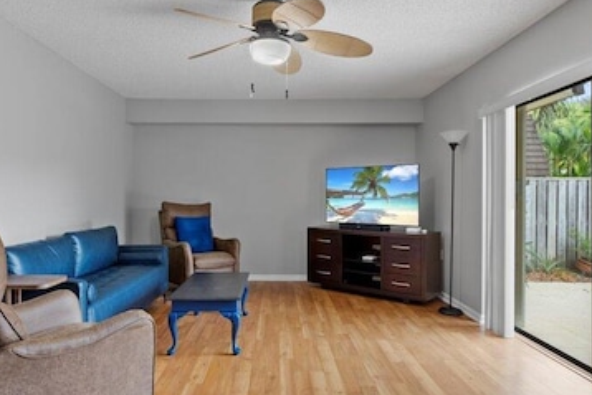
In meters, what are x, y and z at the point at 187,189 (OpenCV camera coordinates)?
(-1.48, -0.11, 6.08)

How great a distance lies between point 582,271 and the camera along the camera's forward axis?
10.1 ft

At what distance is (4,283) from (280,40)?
185cm

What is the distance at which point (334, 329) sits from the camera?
388 centimetres

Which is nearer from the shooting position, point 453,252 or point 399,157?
point 453,252

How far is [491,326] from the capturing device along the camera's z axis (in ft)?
13.0

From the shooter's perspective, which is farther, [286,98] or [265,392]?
[286,98]

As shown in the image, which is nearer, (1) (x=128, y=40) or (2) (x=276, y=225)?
(1) (x=128, y=40)

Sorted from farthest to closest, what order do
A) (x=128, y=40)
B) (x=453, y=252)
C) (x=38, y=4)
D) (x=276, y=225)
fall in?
(x=276, y=225) > (x=453, y=252) > (x=128, y=40) > (x=38, y=4)

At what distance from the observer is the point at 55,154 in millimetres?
3876

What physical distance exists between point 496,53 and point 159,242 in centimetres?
446

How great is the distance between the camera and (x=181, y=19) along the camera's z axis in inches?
124

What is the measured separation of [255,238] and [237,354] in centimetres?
303

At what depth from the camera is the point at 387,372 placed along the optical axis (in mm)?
2925

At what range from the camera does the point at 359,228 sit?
18.2 ft

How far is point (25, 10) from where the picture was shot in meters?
2.98

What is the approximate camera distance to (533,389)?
8.94ft

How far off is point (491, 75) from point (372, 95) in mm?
1790

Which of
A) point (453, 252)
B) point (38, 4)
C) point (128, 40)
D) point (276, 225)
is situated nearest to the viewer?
point (38, 4)

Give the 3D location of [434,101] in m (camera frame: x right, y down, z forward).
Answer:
(1.62, -1.14, 5.49)

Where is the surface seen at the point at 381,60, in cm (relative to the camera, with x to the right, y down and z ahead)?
(76, -125, 419)

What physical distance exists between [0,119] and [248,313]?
2661mm

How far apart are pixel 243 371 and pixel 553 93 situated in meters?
2.87
